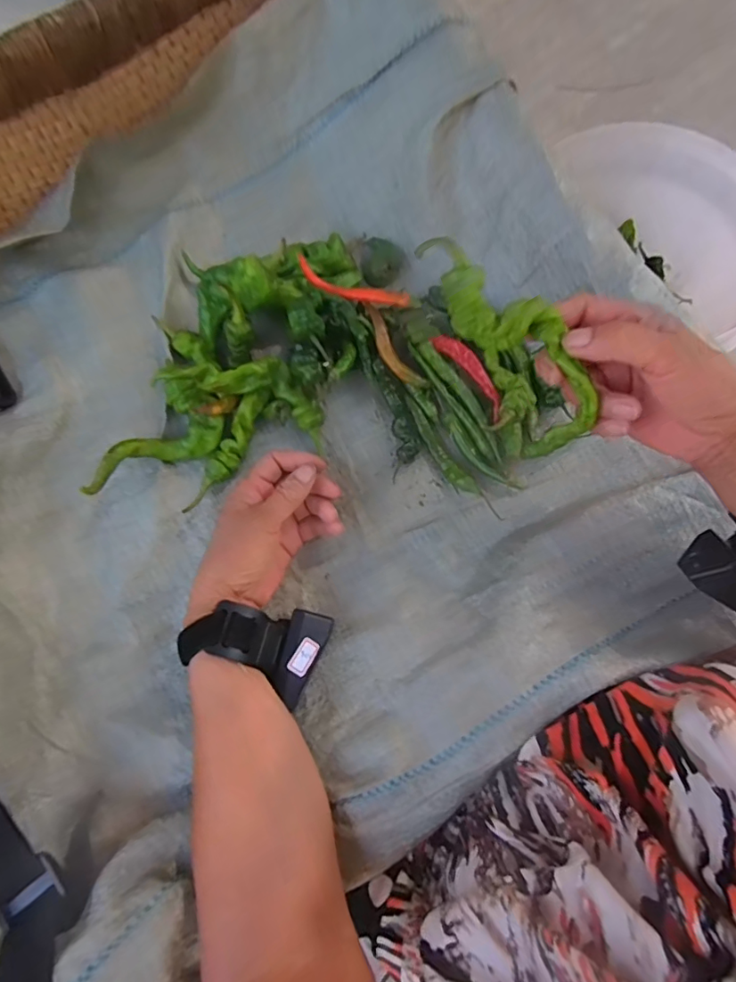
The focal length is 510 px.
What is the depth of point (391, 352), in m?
0.423
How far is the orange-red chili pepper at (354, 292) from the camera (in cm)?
42.7
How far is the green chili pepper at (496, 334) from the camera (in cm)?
30.8
